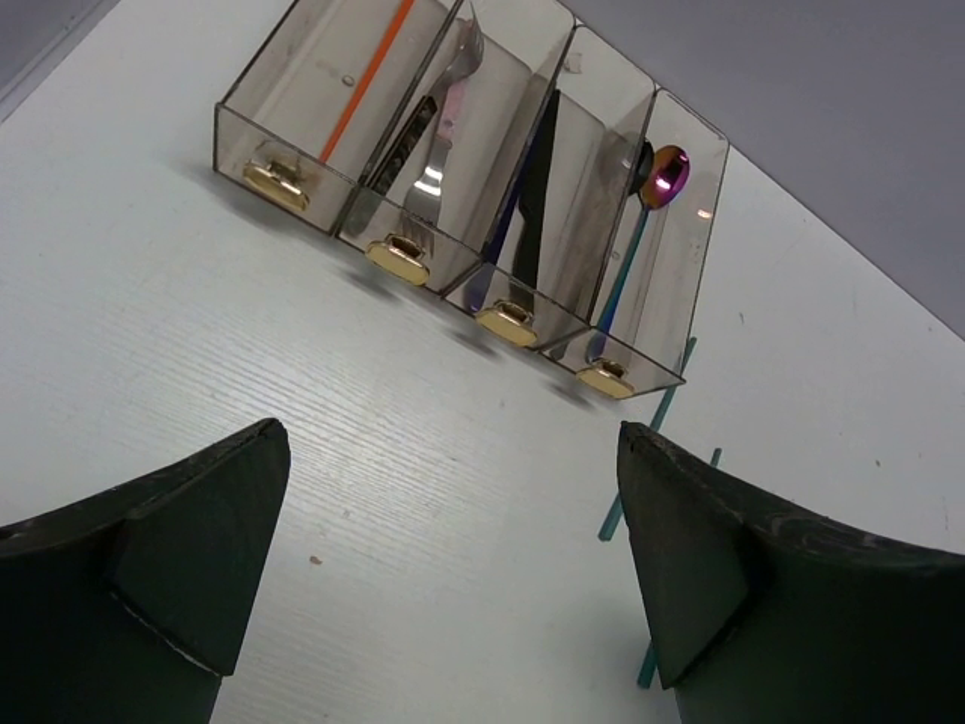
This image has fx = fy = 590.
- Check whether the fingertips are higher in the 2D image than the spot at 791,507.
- Yes.
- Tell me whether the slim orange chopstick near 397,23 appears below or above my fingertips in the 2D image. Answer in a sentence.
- In the 2D image, the slim orange chopstick near 397,23 is above the fingertips.
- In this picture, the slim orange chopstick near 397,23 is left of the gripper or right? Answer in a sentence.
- To reach the slim orange chopstick near 397,23, the hand has to go left.
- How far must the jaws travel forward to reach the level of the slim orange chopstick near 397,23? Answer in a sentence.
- The forward offset of the slim orange chopstick near 397,23 from the gripper's fingertips along the approach axis is 385 mm.
